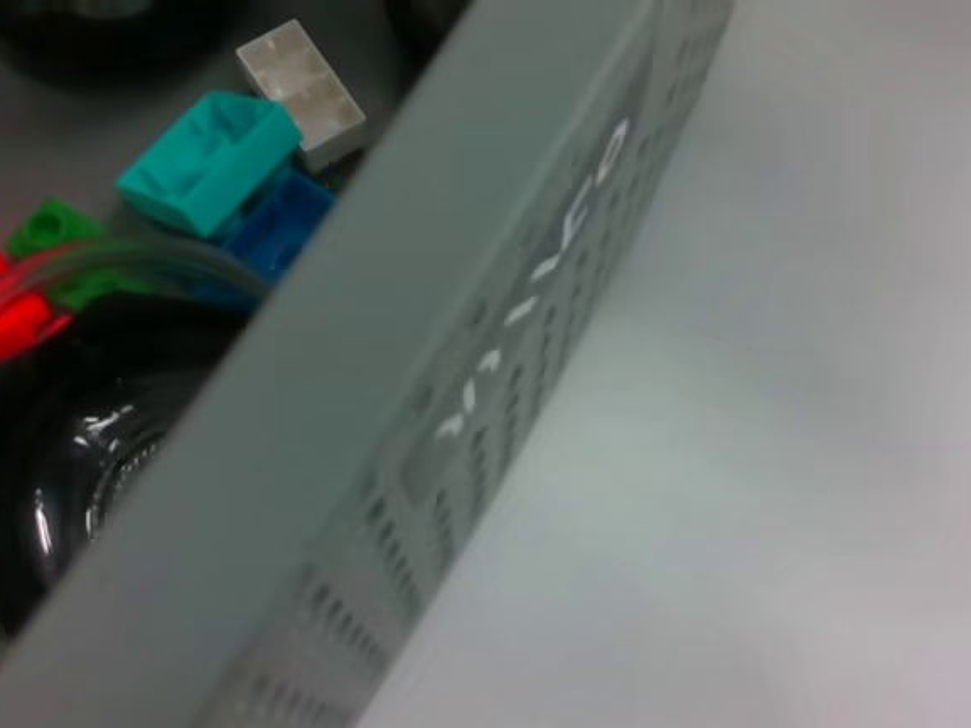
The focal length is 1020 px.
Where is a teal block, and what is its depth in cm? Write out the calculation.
Position in the image: (228, 144)
Opposite edges: (153, 220), (272, 101)
Size in the image = √((272 - 153)² + (220 - 101)²) = 168 px
Real size ≈ 3.7 cm
Distance from the camera = focal length · real size / size in the image = 1020 · 3.7 / 168 = 22.5 cm
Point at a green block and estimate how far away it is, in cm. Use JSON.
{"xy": [56, 226], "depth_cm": 22.4}
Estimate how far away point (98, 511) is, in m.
0.21
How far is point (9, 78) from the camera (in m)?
0.25
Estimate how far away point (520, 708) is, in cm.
20.3
